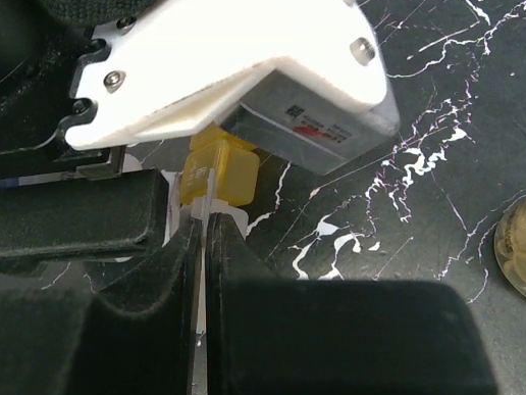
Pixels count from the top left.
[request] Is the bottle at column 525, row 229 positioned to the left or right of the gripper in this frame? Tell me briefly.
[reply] Should be right.
